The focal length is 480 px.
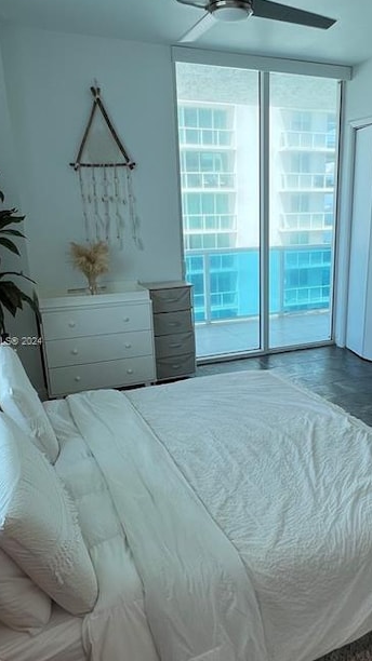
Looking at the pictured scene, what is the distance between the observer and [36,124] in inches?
162

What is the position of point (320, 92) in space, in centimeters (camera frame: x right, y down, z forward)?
(141, -245, 487)

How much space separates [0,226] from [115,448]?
1957 millimetres

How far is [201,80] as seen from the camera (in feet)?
14.9

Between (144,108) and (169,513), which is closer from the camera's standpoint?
(169,513)

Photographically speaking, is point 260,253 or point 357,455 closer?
point 357,455

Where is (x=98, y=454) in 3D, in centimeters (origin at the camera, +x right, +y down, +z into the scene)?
(-37, 55, 219)

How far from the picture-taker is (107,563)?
5.06 ft

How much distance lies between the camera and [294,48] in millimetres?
4213

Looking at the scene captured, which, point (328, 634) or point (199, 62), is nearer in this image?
point (328, 634)

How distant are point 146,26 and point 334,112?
85.5 inches

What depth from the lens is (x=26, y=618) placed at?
1375 mm

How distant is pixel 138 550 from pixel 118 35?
4.01 meters

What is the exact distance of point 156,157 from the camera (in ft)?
14.7

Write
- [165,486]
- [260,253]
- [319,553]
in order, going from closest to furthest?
[319,553], [165,486], [260,253]

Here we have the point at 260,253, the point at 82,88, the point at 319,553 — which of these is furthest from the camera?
the point at 260,253

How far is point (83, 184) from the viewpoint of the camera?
4.33 metres

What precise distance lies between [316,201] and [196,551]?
442 centimetres

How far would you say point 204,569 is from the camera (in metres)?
1.47

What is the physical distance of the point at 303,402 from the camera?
267 centimetres

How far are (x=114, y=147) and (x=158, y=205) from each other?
610mm

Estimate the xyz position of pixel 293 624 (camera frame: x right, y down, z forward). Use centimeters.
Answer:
(35, 95, 149)

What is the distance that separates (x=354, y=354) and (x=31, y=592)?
4.38 m
